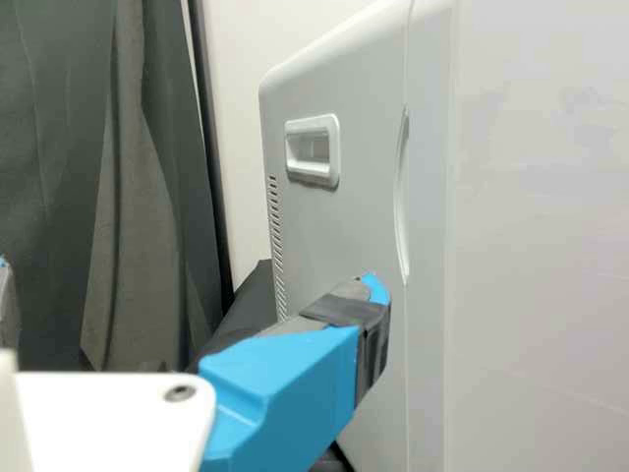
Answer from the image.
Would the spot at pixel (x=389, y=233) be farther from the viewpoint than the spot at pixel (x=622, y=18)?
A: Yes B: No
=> A: Yes
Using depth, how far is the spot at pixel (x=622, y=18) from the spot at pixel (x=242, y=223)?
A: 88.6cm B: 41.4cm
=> A: 88.6cm
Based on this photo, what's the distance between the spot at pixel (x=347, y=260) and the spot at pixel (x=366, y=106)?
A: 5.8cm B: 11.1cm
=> B: 11.1cm
